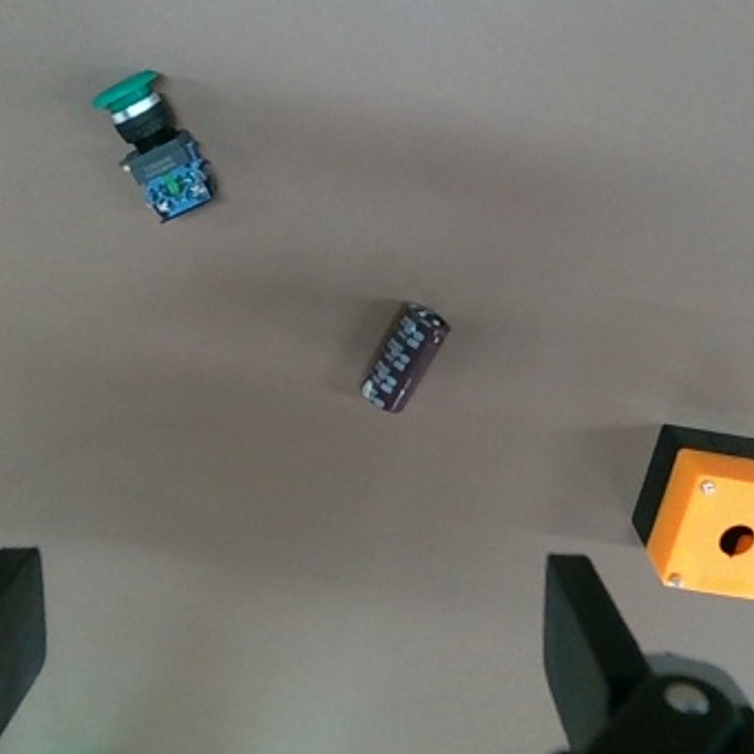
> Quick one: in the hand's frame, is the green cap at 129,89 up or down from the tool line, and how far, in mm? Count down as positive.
-118
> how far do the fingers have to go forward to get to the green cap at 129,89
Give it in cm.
31
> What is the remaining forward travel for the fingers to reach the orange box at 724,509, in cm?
32
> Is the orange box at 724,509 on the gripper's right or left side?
right
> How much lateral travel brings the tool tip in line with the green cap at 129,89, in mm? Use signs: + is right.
-109
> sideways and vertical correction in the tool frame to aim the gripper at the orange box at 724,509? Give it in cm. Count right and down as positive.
[23, 12]
